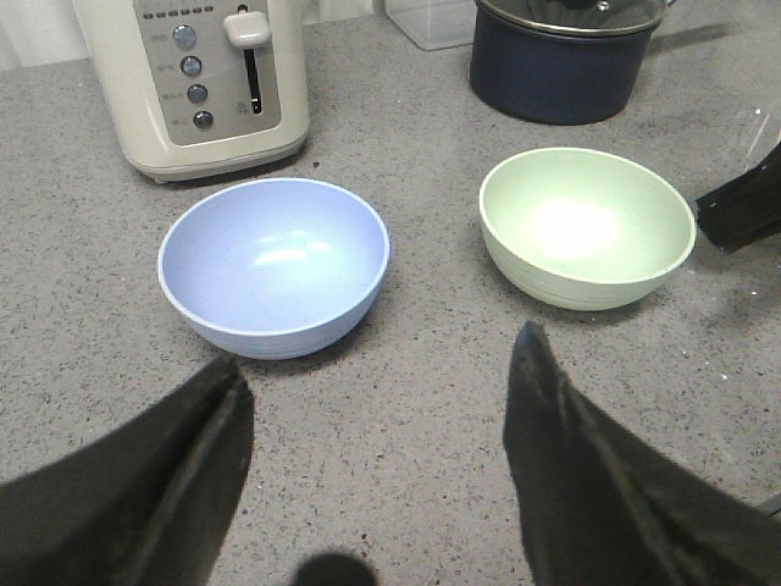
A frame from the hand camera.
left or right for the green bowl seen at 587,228 That's right.
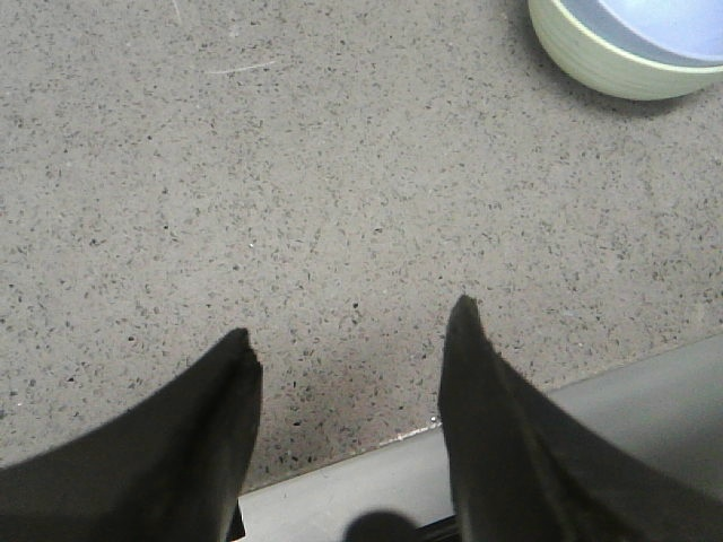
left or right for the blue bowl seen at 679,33 That's right.
